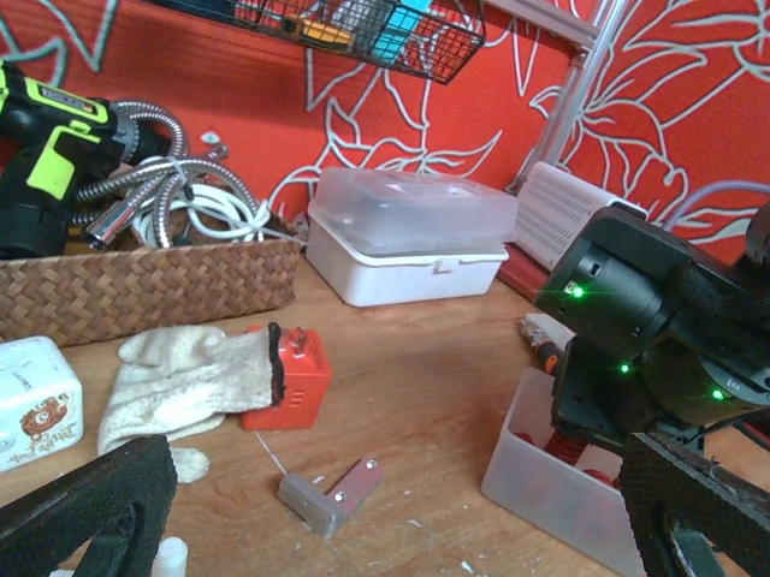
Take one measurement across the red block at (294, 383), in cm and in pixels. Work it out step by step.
Actual size: about 8.3 cm
Edges: (272, 429), (318, 336)
Apparent size = sqrt((318 - 272)^2 + (429 - 336)^2) = 104 px
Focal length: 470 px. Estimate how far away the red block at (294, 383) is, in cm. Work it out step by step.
Depth = focal length * actual size / apparent size = 470 * 8.3 / 104 = 37.5 cm
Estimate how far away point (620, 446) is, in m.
0.311
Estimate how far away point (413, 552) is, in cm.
31.5
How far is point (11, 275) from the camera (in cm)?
32.7
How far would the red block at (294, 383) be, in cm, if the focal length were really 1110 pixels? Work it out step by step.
Depth = focal length * actual size / apparent size = 1110 * 8.3 / 104 = 88.6 cm
